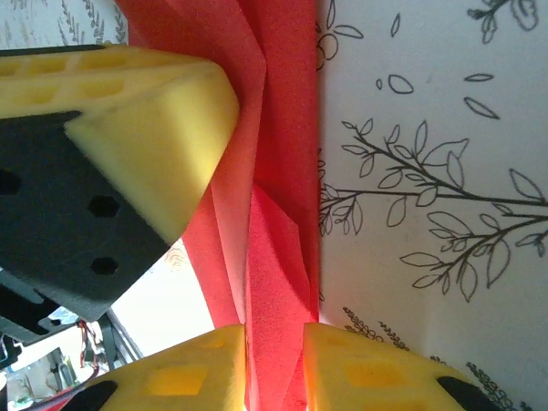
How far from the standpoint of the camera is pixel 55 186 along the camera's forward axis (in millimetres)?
66

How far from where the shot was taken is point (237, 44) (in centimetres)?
8.3

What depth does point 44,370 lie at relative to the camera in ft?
3.589

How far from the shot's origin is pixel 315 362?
7.0cm

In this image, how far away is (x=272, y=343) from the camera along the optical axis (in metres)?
0.101

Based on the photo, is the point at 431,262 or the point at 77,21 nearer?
the point at 431,262

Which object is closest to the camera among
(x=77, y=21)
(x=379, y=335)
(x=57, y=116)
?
(x=57, y=116)

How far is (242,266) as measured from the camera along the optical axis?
0.341ft

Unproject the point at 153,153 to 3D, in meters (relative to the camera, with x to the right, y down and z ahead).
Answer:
(-0.025, -0.011, 0.073)

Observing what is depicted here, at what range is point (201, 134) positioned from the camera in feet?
0.268

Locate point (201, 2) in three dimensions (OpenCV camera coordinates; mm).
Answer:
(-17, -48, 83)

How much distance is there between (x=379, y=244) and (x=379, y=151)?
2.0 centimetres

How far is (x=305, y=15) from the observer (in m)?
0.072

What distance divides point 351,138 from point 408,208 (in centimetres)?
1.8

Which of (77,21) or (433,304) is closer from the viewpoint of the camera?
(433,304)

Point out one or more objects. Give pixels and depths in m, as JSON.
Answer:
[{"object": "red paper", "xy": [277, 261], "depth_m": 0.096}]

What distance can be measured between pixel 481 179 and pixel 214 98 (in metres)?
0.058

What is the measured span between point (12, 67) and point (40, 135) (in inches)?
1.53
